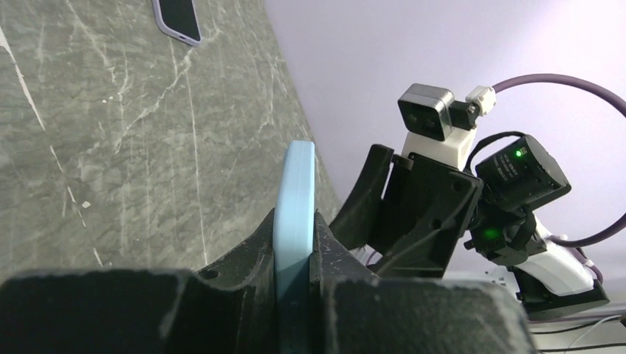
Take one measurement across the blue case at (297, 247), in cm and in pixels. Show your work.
Real size ≈ 1.2 cm
Edges: (273, 246), (312, 248)
Size in the image = √((312 − 273)² + (248 − 246)²) = 39 px
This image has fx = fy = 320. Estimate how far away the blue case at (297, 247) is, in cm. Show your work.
Depth = focal length × real size / size in the image = 320 × 1.2 / 39 = 9.8 cm
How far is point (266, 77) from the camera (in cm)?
70.5
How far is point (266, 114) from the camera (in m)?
0.653
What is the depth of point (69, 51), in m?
0.333
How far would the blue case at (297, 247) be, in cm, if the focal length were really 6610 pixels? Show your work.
Depth = focal length × real size / size in the image = 6610 × 1.2 / 39 = 203.4 cm
